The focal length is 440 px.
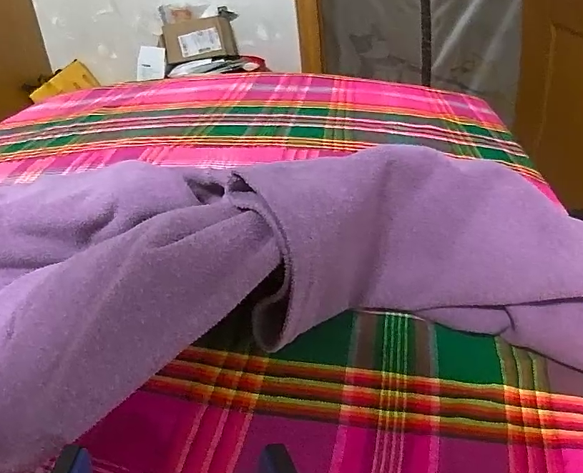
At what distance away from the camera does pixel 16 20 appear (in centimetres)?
126.0

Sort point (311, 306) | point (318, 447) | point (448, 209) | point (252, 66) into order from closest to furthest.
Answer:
point (318, 447), point (311, 306), point (448, 209), point (252, 66)

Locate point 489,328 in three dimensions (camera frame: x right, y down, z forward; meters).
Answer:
(0.106, 0.041, 0.212)

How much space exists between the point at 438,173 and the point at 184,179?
0.434ft

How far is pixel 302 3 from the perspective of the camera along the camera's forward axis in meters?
1.314

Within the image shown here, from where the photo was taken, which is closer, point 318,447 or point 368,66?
point 318,447

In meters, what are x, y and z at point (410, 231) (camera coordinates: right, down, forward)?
(0.056, -0.004, 0.205)

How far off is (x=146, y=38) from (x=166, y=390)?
5.022 feet

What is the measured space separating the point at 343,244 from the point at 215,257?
0.056 meters

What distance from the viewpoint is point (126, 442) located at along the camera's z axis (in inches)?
6.24

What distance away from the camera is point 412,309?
0.229 metres

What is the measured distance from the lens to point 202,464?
152 millimetres

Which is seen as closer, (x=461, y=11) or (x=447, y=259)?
(x=447, y=259)

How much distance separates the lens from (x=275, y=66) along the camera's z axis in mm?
1444

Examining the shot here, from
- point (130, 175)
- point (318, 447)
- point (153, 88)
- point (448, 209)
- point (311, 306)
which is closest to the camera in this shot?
point (318, 447)

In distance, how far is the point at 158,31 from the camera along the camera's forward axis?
1.400 m

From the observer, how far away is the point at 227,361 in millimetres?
198

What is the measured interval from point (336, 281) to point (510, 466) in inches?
4.40

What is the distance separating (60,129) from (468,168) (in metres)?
0.513

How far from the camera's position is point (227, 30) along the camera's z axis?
1.331 m

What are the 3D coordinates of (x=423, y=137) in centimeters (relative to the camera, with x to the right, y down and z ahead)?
(14.2, -10.8, 44.8)

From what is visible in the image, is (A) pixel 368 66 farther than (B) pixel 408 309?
Yes

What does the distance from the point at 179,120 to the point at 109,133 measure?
0.272 ft
